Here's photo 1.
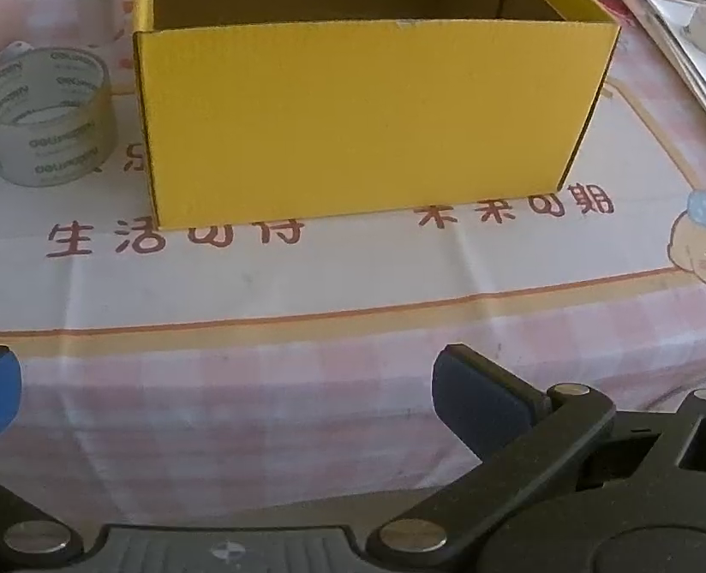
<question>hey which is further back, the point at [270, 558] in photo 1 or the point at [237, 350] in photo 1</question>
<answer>the point at [237, 350] in photo 1</answer>
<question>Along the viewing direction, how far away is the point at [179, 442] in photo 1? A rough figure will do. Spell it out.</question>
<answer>twenty-nine centimetres</answer>
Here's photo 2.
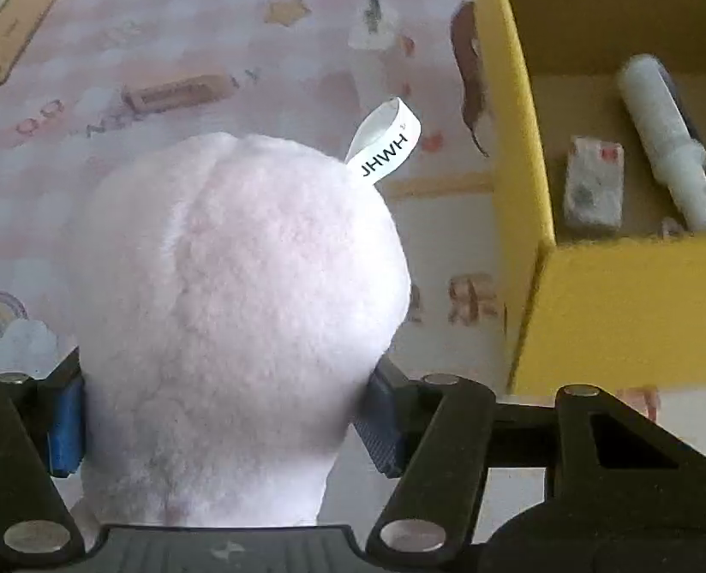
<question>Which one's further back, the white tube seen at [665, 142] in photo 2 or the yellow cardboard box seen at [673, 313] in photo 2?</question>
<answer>the white tube</answer>
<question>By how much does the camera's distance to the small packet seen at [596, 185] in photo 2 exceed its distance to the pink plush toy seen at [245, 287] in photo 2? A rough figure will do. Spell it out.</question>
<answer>twenty-one centimetres</answer>
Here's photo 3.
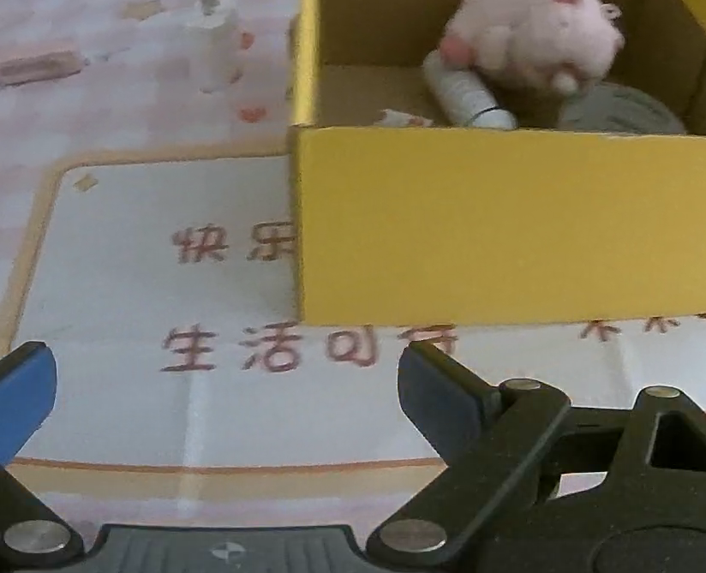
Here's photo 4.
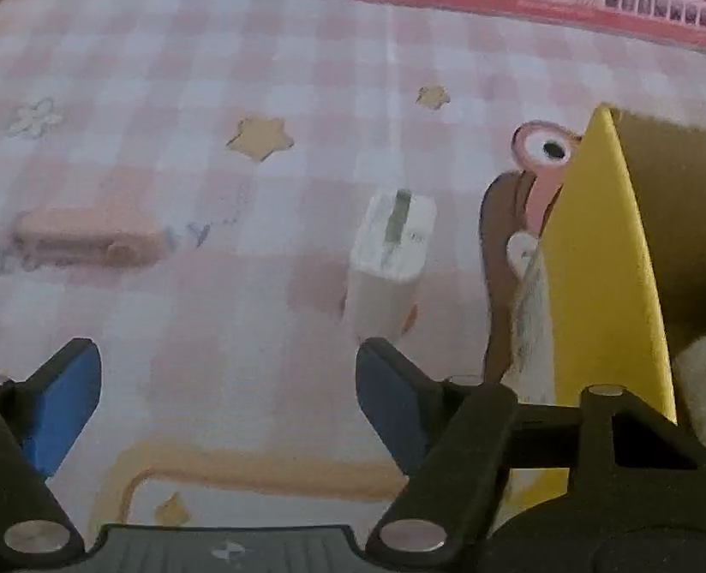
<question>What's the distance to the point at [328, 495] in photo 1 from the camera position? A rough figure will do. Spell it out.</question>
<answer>thirty-four centimetres</answer>
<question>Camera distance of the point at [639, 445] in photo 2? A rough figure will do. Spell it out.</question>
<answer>eight centimetres</answer>
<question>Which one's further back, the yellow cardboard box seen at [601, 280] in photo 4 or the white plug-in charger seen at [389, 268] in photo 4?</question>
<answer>the white plug-in charger</answer>
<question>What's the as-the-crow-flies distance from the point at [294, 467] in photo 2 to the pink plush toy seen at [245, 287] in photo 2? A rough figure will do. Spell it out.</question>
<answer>three centimetres</answer>
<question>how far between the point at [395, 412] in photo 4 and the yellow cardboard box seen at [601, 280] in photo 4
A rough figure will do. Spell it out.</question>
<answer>ten centimetres</answer>
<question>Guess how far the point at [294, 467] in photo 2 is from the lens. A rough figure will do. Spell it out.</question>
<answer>eleven centimetres</answer>
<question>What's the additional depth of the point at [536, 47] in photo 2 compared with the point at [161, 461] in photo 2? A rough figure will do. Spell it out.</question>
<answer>twenty-six centimetres</answer>
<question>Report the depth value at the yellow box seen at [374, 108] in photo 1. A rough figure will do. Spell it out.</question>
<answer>twenty-nine centimetres</answer>
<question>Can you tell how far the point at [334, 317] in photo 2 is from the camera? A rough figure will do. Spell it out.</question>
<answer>eleven centimetres</answer>
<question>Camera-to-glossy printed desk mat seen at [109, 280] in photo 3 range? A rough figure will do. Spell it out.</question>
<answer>thirty-one centimetres</answer>
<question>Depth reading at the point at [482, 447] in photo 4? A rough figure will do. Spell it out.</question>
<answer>eight centimetres</answer>
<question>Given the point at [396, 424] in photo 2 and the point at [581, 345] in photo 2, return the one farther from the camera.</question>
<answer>the point at [581, 345] in photo 2</answer>
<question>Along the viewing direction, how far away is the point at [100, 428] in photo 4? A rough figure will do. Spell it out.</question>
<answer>twenty-four centimetres</answer>
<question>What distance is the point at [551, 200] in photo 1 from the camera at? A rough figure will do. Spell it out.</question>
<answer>thirty-eight centimetres</answer>
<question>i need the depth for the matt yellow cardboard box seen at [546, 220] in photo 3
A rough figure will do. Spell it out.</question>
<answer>twenty-four centimetres</answer>
